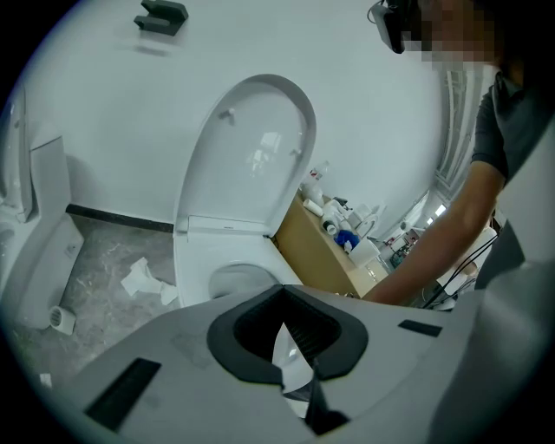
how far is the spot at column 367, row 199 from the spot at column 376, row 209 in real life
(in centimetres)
47.6 cm

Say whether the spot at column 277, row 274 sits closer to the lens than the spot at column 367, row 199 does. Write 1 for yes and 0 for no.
1

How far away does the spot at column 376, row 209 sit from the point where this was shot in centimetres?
150.7 cm

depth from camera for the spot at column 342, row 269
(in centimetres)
36.8 cm

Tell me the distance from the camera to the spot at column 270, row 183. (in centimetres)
46.3 cm

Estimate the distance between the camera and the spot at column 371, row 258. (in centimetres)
44.5 cm

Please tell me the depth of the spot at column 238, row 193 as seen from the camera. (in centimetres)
42.4 cm

